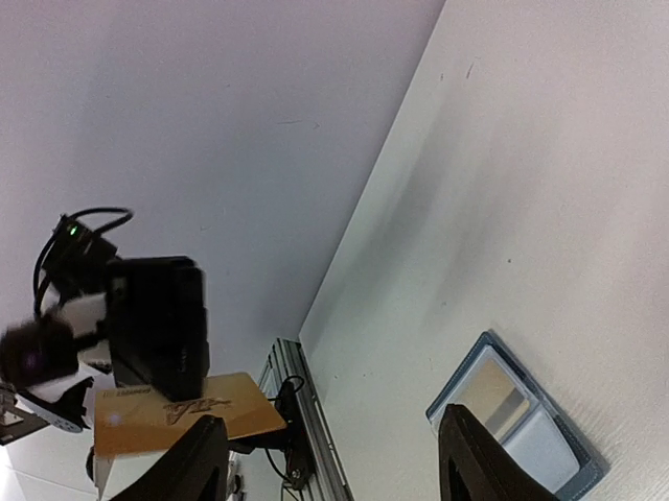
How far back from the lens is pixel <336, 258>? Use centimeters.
approximately 61.9 cm

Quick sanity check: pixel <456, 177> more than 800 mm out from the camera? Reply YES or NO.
NO

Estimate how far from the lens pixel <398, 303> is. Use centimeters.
approximately 41.6 cm

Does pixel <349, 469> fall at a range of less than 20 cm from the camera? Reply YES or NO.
NO

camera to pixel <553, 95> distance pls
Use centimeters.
approximately 26.5 cm

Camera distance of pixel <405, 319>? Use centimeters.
approximately 39.4 cm

